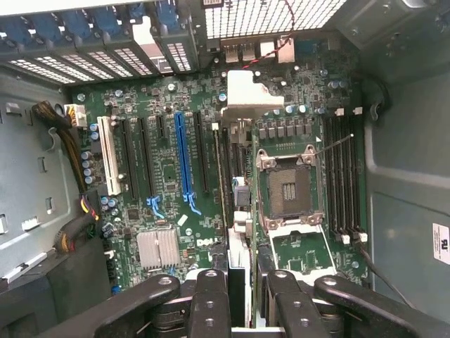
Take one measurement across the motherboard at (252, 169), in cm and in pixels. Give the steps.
Physical size ≈ 31.7 cm
Endpoints: (87, 183), (363, 161)
Apparent size = sqrt((363 - 87)^2 + (183 - 161)^2) = 277 px
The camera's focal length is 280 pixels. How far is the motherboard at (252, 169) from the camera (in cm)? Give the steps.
Distance from the camera = focal length * physical size / apparent size = 280 * 31.7 / 277 = 32.0 cm
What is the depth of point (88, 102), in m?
0.30
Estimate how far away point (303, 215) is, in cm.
32.2
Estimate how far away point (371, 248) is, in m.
0.33
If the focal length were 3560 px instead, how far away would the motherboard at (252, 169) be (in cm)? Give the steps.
Distance from the camera = focal length * physical size / apparent size = 3560 * 31.7 / 277 = 407.4 cm
